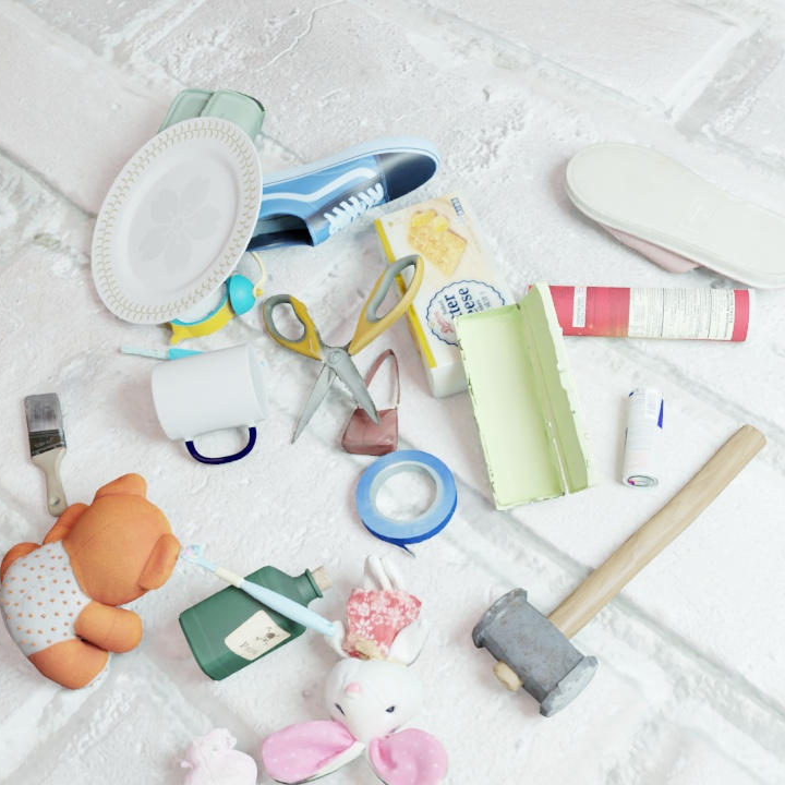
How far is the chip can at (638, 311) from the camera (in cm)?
97.6
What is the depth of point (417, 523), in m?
0.927
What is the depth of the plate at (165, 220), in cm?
108.6
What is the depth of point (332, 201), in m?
1.038
